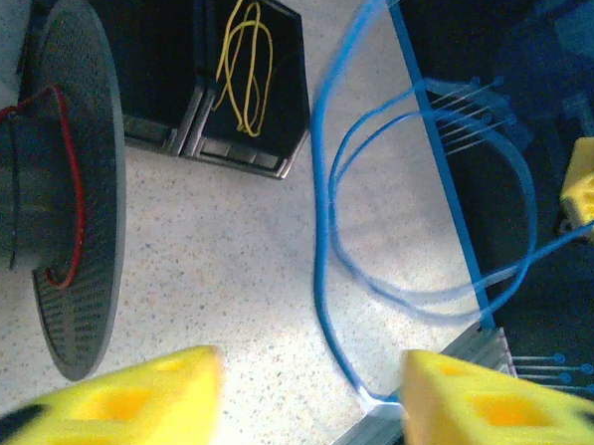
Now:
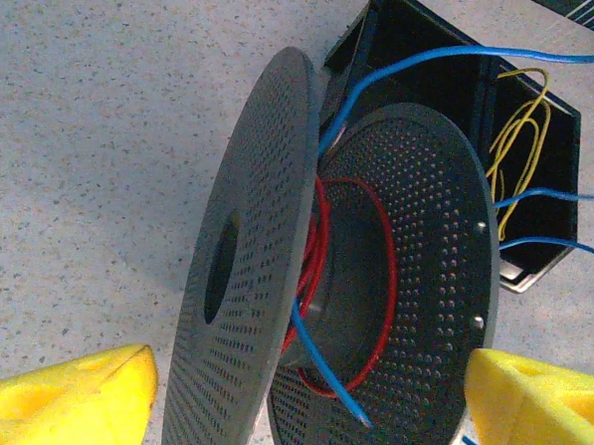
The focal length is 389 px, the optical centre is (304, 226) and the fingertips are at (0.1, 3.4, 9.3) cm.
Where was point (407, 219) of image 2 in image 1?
[82, 110]
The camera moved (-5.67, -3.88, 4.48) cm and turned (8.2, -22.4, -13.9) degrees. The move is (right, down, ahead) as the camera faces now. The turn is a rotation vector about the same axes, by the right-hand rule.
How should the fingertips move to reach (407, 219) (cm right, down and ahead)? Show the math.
In image 1: (82, 110)
Lens distortion: small
Corrected for the turn = (82, 110) rotated by (-8.2, 22.4, 13.9) degrees = (279, 153)
Shift in x = 279 - 407 = -128 px
Pixels from centre = 279 - 304 = -25 px
Depth = (focal length · move right - pixels from centre · move ahead) / shift = (389 · (-5.67) - (-25) · 4.48) / (-128) = (-2205.63 - (-112)) / (-128) = -2093.63 / (-128) = 16.4 cm
Right of the camera = (x - centre x) · depth / focal length = (407 - 304) · 16.4 / 389 = 4.3 cm
Down from the camera = (y - centre y) · depth / focal length = (219 - 226) · 16.4 / 389 = -0.3 cm
From the fingertips = (right, down, depth) - fingertips = (4.3, -0.3, 16.4) - (0.1, 3.4, 9.3) = (4.2, -3.7, 7.1) cm
Between the fingers? no
